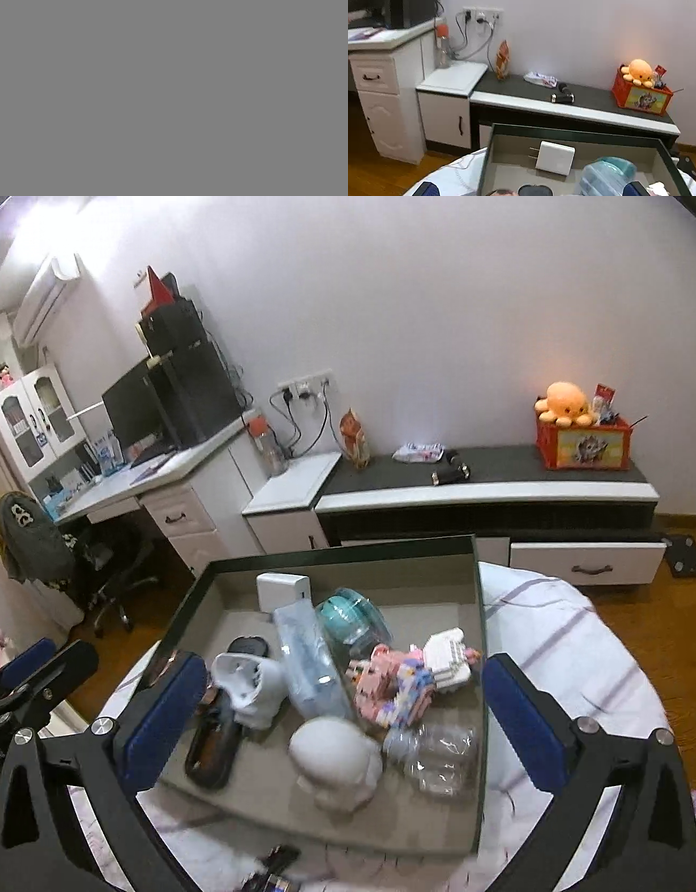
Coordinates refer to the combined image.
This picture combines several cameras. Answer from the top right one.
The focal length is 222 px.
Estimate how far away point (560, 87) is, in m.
1.22
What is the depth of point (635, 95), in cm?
113.0
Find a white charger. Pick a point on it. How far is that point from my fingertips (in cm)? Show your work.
Where the fingertips would meet: pixel (528, 177), depth: about 13.1 cm
White charger: pixel (555, 159), depth: about 30.9 cm
Ahead = object depth - fingertip depth = 30.9 - 13.1 = 17.8 cm
Right of the fingertips: about 3.7 cm
Down from the fingertips: about 2.1 cm
Straight-line distance = sqrt(ahead^2 + right^2 + down^2) = sqrt(17.8^2 + 3.7^2 + 2.1^2) = 18.3 cm
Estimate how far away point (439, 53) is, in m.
1.19
